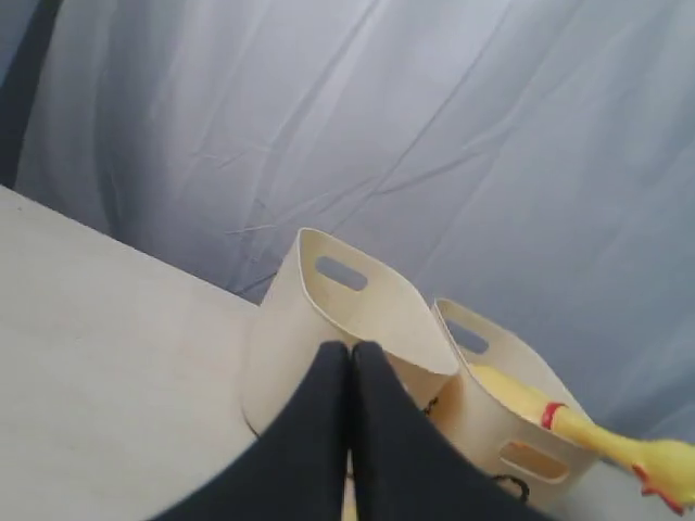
From the spot at (503, 390), how far is the spot at (291, 474)?
[A] 21.8 inches
[B] 45.5 inches
-> A
Checking: how far is the spot at (291, 474) from my camera right now?
[A] 5.6 inches
[B] 2.7 inches
[C] 11.7 inches
-> B
How far is the spot at (629, 248) to the spot at (141, 192)?
[A] 31.4 inches
[B] 15.3 inches
[C] 7.4 inches
[D] 64.6 inches
-> A
